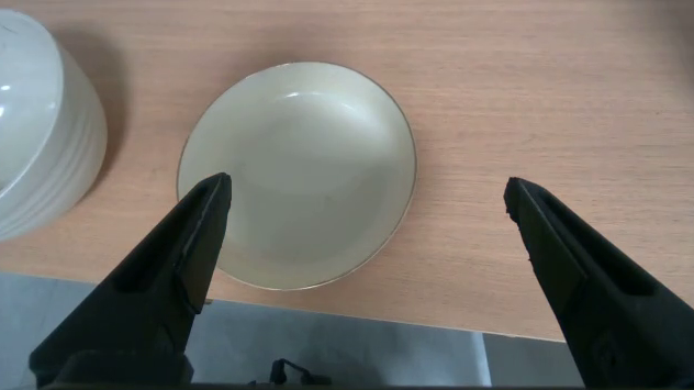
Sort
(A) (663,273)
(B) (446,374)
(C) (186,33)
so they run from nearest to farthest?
(A) (663,273) < (C) (186,33) < (B) (446,374)

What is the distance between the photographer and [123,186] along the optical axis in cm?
28.2

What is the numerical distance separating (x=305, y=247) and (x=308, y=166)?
0.198 feet

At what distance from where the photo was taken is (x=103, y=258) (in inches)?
10.51

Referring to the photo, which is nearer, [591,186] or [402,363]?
[591,186]

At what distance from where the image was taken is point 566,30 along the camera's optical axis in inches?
10.52

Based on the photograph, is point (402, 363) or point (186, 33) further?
point (402, 363)

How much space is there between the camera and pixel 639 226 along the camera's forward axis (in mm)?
224

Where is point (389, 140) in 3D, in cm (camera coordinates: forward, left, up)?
(24.9, -2.9, 3.8)

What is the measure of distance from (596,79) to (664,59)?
1.87 inches

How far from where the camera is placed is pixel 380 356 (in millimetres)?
864

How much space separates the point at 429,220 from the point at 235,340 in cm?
83.0

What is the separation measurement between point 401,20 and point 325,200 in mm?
159

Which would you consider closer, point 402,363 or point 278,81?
point 278,81

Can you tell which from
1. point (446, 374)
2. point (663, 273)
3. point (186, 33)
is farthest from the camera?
point (446, 374)

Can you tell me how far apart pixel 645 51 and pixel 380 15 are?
0.633ft

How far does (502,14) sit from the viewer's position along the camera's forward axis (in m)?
0.278

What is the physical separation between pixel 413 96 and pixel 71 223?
28.4cm

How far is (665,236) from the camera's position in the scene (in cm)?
22.0

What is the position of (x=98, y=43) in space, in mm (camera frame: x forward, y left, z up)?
(322, 226, 138)

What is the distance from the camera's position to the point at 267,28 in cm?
30.1

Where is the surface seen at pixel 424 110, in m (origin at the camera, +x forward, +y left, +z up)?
(0.264, -0.057, 0.062)

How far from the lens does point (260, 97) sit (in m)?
0.261
